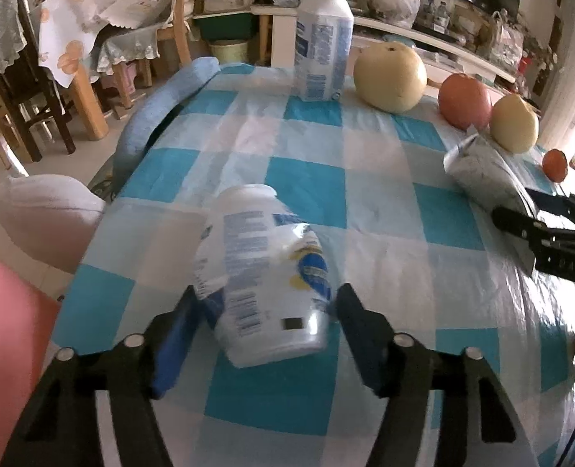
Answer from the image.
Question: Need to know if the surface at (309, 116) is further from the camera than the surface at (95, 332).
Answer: Yes.

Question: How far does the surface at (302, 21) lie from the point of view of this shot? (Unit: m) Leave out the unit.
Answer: 0.175

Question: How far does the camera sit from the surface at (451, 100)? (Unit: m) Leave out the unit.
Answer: 0.227

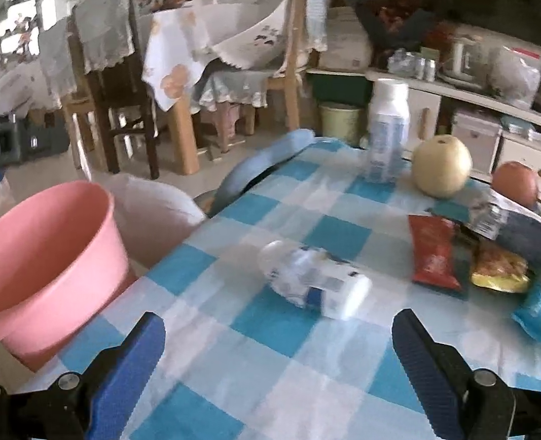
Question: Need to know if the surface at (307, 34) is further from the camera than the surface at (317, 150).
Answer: Yes.

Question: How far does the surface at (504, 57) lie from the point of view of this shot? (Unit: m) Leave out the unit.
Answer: 0.849

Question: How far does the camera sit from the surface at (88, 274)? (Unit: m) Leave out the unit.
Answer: 0.226

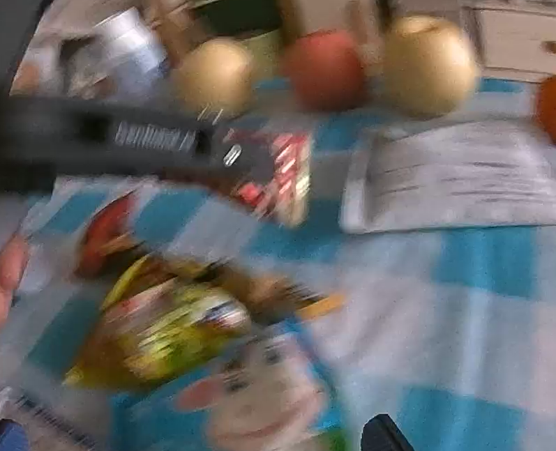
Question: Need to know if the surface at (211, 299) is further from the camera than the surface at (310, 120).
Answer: No.

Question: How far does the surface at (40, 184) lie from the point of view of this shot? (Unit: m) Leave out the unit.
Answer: 0.110

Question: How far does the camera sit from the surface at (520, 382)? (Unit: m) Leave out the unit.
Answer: 0.153

